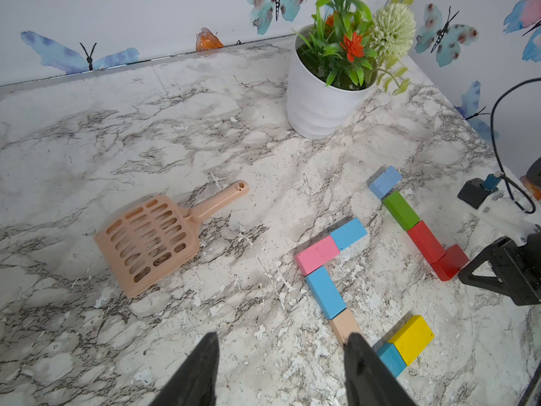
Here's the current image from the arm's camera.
Left/right offset of the crosswise red block with respect to the end effector?
A: left: 27 centimeters
B: right: 27 centimeters
Answer:
B
How far does the hand have to reach forward to get level with the crosswise red block?
A: 23 centimeters
B: 43 centimeters
C: 12 centimeters
D: 80 centimeters
Answer:
A
